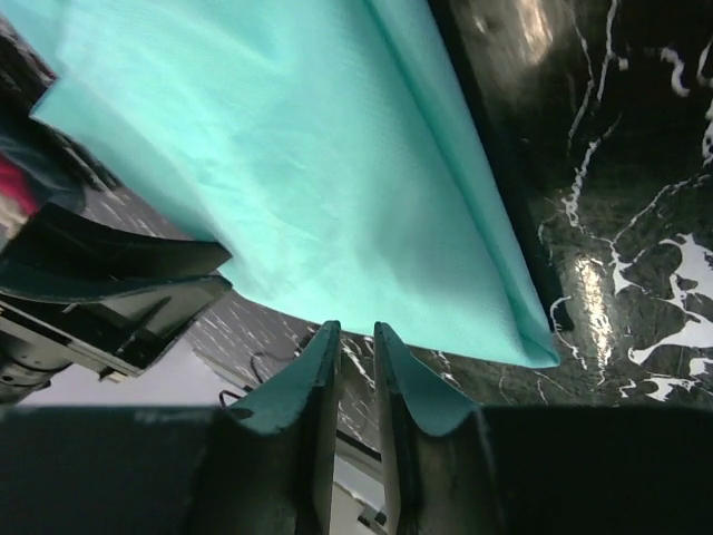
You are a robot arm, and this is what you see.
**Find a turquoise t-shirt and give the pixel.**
<323, 167>

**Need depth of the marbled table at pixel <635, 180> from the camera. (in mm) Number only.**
102

